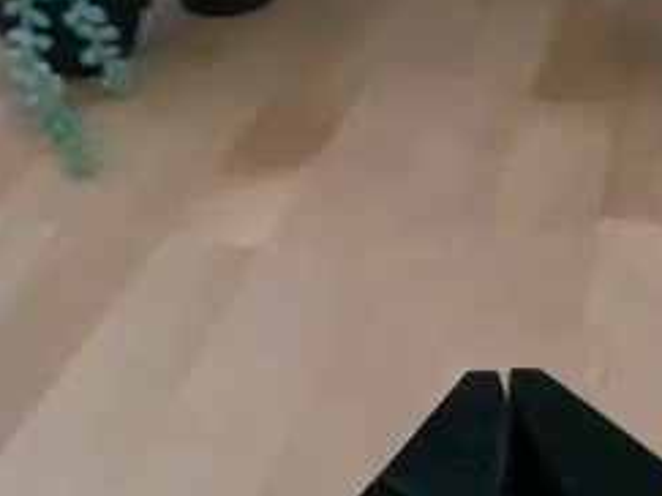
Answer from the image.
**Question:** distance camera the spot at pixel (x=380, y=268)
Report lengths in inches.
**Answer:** 14.8in

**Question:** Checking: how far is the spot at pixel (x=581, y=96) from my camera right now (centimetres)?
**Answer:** 47.8cm

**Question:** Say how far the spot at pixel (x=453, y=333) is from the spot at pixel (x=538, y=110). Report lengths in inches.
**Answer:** 7.1in

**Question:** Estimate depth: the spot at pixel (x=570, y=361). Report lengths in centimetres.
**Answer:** 32.5cm

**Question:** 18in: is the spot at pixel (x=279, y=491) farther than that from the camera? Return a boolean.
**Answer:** false

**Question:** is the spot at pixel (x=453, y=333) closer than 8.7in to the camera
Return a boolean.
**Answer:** false

